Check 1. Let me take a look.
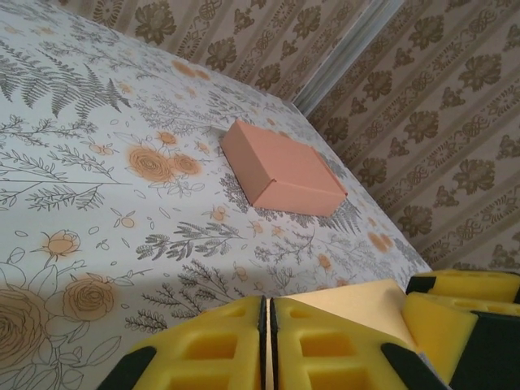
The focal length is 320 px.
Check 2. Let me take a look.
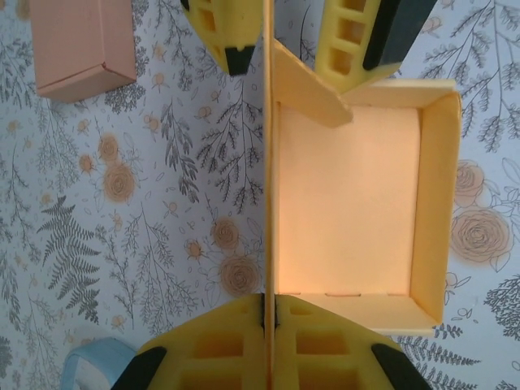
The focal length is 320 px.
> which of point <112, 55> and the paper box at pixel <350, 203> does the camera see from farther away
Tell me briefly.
Looks like point <112, 55>.
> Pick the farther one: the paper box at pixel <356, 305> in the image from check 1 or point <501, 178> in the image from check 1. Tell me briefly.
Looks like point <501, 178> in the image from check 1.
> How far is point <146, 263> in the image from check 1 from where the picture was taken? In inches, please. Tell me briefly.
8.6 inches or so.
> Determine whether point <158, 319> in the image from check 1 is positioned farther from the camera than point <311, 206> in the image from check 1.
no
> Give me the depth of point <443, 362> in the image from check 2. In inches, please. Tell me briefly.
9.1 inches, roughly.
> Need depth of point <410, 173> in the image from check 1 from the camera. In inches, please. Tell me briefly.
25.9 inches from the camera.
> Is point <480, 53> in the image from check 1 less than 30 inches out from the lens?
yes
